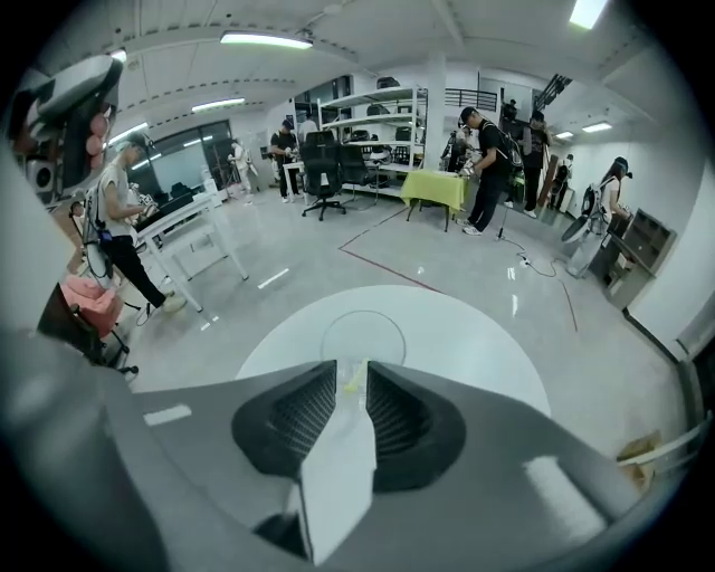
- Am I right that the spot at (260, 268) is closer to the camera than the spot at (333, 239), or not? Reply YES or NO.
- YES
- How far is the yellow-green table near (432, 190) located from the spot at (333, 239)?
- Close to 1.43 meters.
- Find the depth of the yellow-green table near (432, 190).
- Depth: 1.89 meters.
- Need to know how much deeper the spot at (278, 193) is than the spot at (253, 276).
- About 2.70 meters further away.
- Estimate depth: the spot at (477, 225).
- Looks like 2.05 meters.
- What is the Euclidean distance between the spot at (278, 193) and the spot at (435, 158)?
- It comes to 4.08 meters.
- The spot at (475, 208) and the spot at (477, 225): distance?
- 0.27 meters or so.
